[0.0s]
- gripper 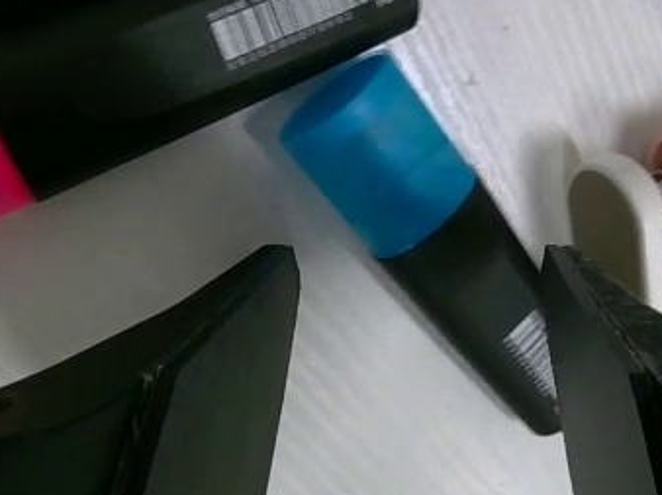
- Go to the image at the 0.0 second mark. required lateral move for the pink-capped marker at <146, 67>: Left.
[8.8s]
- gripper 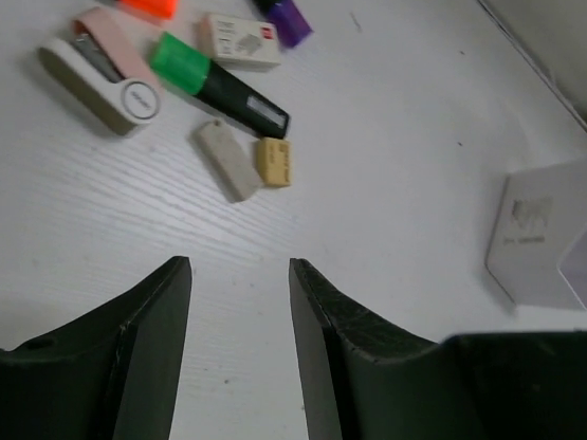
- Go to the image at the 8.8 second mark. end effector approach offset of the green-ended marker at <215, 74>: 0.15 meters.
